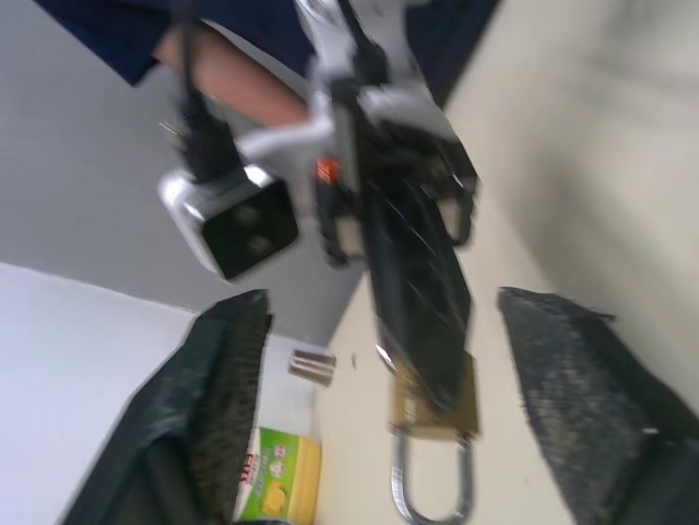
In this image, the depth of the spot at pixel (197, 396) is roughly 2.5 inches.
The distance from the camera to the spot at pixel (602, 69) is 11.4 inches.
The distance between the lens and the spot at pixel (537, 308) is 3.4 inches.
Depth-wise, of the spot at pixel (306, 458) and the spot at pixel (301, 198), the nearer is the spot at pixel (301, 198).
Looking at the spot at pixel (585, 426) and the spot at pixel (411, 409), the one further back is the spot at pixel (411, 409).
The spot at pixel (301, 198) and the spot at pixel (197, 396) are 5.4 inches apart.
